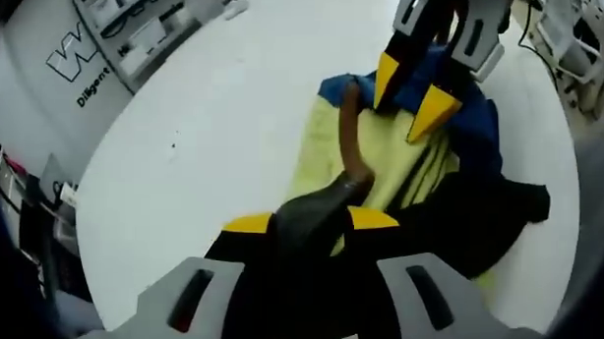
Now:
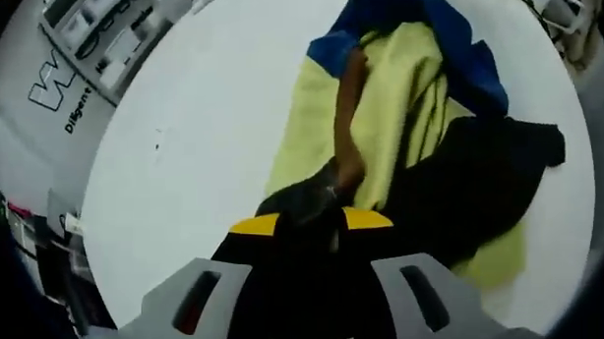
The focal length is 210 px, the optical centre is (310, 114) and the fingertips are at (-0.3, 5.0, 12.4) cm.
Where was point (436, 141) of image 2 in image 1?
[429, 190]
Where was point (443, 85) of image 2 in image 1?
[445, 141]
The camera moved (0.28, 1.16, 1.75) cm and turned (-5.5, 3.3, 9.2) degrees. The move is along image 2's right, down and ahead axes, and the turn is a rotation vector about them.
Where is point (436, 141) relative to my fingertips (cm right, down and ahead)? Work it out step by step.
Match in image 1: (429, 190)
Lens distortion: too large to triangulate
Depth by eye ≈ 13.2 cm
Right of the camera ≈ 9.1 cm
Down from the camera ≈ 2.0 cm
From the fingertips = (right, down, depth) - fingertips = (9.1, 2.0, 13.2) - (-0.3, 5.0, 12.4) = (9.4, -3.0, 0.8) cm
Between the fingers? no
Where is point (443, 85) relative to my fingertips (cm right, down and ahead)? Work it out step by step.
Match in image 1: (445, 141)
Lens distortion: too large to triangulate
Depth by eye ≈ 14.3 cm
Right of the camera ≈ 10.6 cm
Down from the camera ≈ -2.3 cm
From the fingertips = (right, down, depth) - fingertips = (10.6, -2.3, 14.3) - (-0.3, 5.0, 12.4) = (10.9, -7.3, 1.9) cm
Between the fingers? no
